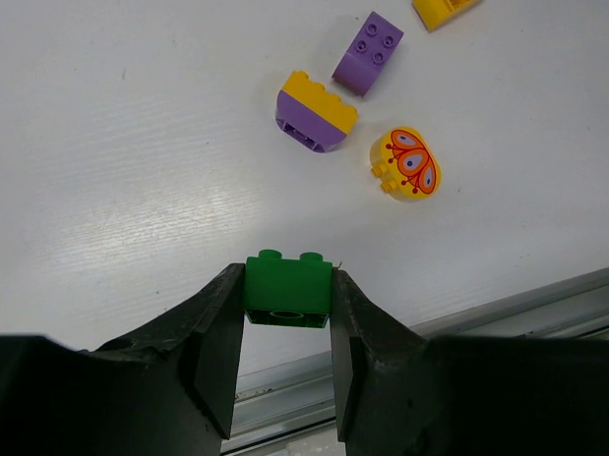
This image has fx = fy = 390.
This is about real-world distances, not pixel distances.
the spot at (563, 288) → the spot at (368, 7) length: 12.6in.
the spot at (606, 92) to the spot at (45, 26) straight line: 19.9in.
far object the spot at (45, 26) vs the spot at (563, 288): The spot at (563, 288).
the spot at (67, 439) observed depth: 1.6in.
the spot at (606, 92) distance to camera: 14.7in.
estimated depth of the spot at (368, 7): 13.5in.
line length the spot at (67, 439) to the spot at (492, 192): 14.9in.
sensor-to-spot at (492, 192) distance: 14.1in.
